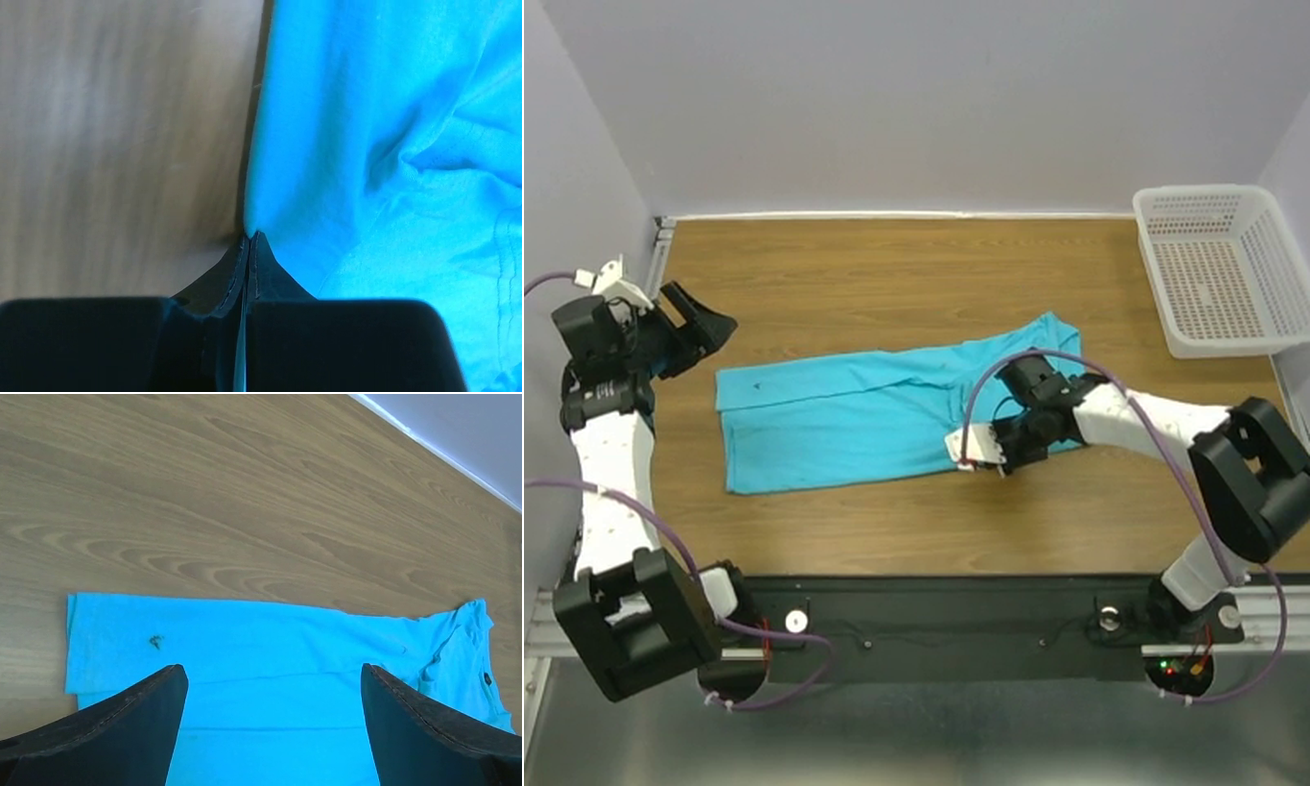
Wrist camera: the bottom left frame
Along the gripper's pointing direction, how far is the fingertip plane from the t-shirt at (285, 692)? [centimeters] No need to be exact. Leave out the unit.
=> 12
